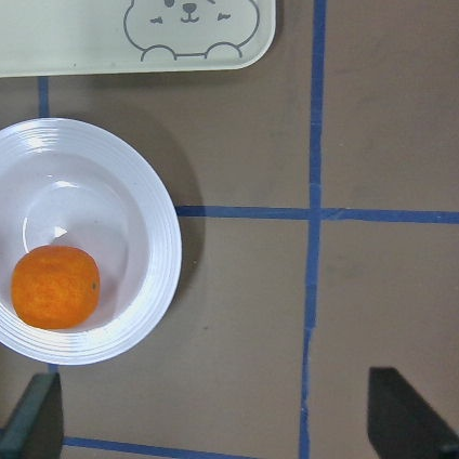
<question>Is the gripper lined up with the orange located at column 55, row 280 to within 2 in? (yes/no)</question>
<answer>No.</answer>
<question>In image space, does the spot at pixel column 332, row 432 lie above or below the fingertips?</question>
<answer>Below.</answer>
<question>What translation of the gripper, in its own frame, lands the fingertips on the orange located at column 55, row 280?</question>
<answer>4.4 in left; 1.3 in down; 10.0 in forward.</answer>
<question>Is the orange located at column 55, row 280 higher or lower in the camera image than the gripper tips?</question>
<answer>Higher.</answer>
